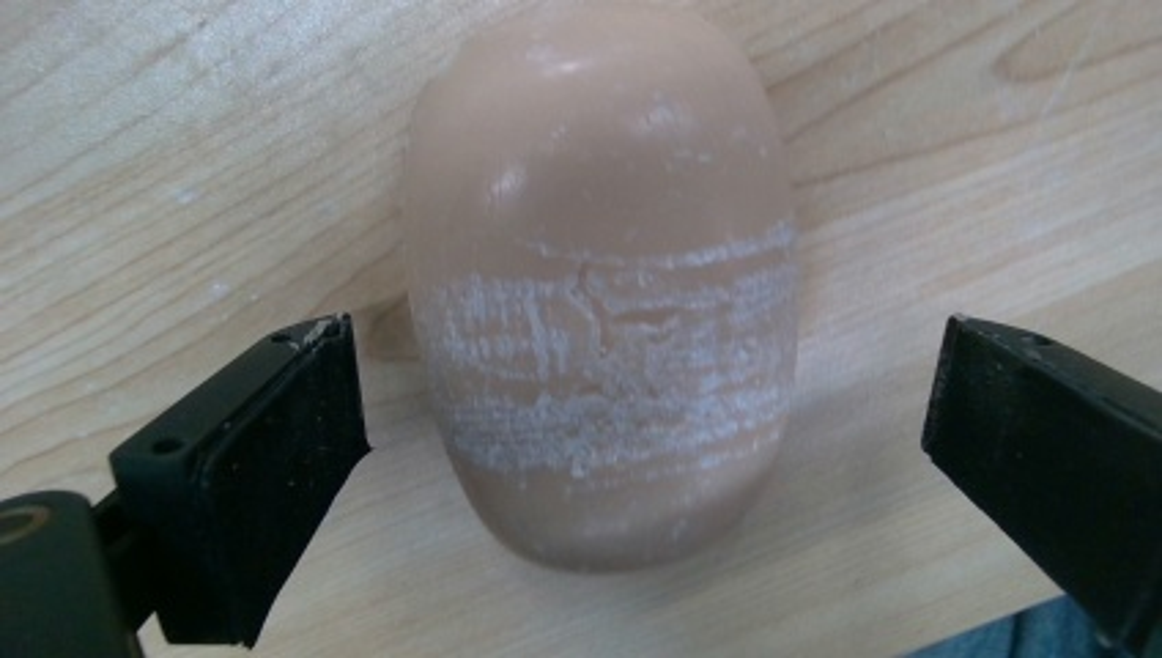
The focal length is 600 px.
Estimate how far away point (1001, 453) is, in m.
0.080
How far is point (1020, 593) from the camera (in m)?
0.141
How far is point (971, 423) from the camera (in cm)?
8.5
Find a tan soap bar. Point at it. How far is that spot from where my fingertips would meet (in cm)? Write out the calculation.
Where the fingertips would meet: pixel (631, 368), depth ≈ 11.4 cm
Tan soap bar: pixel (598, 217), depth ≈ 6.5 cm
Ahead = object depth - fingertip depth = 6.5 - 11.4 = -4.9 cm
Right of the fingertips ≈ -0.8 cm
Down from the fingertips ≈ -2.0 cm
Total distance = sqrt(ahead^2 + right^2 + down^2) = sqrt((-4.9)^2 + (-0.8)^2 + (-2.0)^2) = 5.4 cm
